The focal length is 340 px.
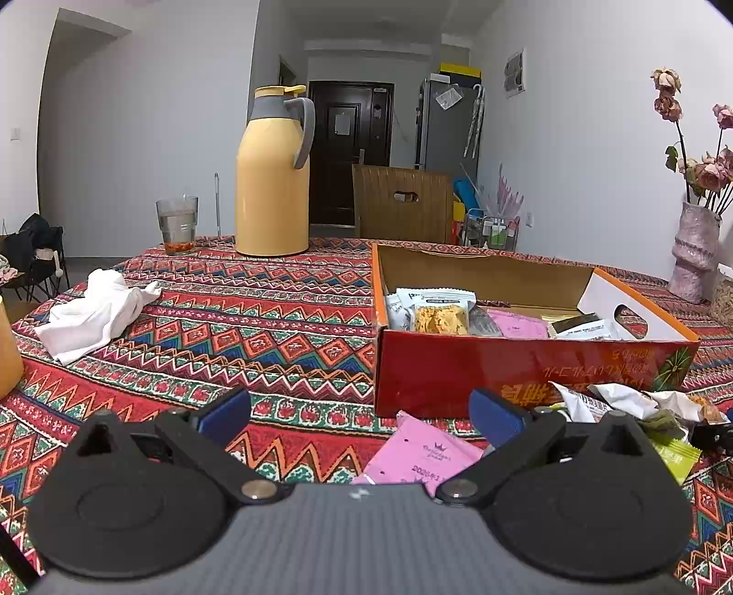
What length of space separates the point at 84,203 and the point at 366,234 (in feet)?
10.816

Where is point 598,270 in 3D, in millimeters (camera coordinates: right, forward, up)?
(339, 402, 50)

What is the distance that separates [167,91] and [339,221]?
120.50 inches

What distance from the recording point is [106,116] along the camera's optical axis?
222.6cm

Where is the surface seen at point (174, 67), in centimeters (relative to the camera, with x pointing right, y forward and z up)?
(-162.6, 210.3, 208.1)

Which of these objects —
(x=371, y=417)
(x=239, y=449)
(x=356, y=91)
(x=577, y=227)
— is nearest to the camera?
(x=239, y=449)

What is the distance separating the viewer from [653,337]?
0.921 ft

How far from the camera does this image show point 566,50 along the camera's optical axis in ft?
3.815

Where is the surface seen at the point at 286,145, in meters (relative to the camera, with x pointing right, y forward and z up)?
(-0.127, 0.524, 0.270)

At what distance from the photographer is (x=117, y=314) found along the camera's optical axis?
293 millimetres

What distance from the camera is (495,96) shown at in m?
2.294

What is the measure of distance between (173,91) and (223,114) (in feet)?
1.923

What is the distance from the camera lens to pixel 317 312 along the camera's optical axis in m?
0.389

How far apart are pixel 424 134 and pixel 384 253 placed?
2.843m

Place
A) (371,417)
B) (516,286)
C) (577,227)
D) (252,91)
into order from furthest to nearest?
(252,91) → (577,227) → (516,286) → (371,417)

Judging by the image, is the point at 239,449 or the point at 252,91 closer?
the point at 239,449

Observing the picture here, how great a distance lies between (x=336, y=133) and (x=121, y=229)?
3119 millimetres

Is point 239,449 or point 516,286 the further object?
point 516,286

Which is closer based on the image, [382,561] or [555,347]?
[382,561]

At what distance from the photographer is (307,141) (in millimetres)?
514

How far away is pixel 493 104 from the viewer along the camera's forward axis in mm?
2351

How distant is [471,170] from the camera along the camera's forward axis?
289.0 cm

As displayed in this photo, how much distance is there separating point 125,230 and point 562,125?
3.595m
